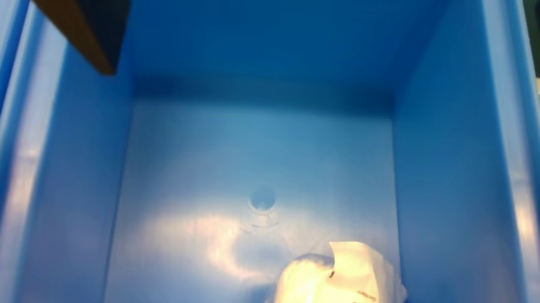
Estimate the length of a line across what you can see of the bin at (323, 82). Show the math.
Physical size ≈ 15.2 cm
Opposite edges: (9, 88), (535, 88)
Size in pixels = 535 - 9 = 526 px
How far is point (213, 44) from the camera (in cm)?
27.4
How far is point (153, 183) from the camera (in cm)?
27.8
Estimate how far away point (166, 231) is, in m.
0.269
